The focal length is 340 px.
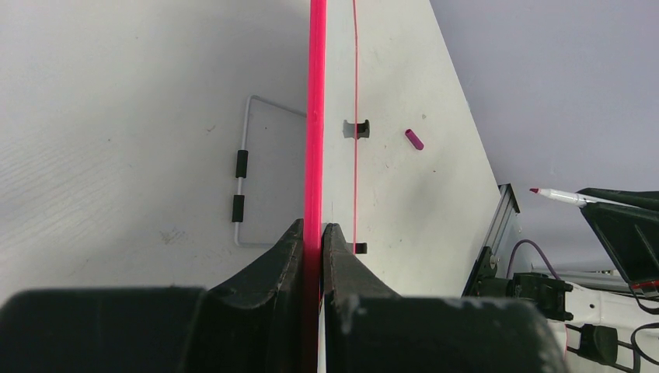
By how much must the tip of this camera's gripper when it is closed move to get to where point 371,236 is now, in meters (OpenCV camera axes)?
(0.065, 0.046, 0.312)

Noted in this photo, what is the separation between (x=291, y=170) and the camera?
0.374m

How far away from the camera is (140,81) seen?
272 mm

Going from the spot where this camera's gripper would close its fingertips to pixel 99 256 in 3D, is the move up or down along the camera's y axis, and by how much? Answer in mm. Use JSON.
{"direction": "down", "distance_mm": 32}

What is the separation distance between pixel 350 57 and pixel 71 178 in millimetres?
348

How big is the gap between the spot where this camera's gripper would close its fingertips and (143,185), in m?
0.187

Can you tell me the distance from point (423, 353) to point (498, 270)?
0.839 meters

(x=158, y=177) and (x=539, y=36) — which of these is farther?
(x=539, y=36)

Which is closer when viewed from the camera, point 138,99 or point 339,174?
point 138,99

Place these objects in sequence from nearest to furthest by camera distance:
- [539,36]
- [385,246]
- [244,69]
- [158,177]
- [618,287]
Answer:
[158,177]
[244,69]
[385,246]
[539,36]
[618,287]

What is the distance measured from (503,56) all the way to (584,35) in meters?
0.127

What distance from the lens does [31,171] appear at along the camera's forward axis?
22.2 centimetres

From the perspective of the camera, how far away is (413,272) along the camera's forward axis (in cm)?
52.8

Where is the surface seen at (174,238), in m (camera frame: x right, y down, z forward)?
(-0.129, 0.041, 0.283)

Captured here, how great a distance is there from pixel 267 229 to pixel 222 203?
5.6 cm

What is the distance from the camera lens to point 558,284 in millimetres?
558

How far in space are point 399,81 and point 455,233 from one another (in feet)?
0.988

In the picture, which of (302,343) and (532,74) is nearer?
(302,343)

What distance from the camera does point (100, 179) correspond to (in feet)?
0.817

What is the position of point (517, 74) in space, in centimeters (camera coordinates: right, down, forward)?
(38.0, -23.1, 66.5)

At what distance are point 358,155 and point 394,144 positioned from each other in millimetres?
89

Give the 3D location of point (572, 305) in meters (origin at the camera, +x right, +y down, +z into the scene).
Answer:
(0.401, 0.187, 0.544)

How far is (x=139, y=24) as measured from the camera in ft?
0.903

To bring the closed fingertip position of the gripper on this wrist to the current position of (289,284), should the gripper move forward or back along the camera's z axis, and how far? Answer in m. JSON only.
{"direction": "back", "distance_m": 0.067}

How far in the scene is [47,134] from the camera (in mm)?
229

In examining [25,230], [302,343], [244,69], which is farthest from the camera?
[244,69]

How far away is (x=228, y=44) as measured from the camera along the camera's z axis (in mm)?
331
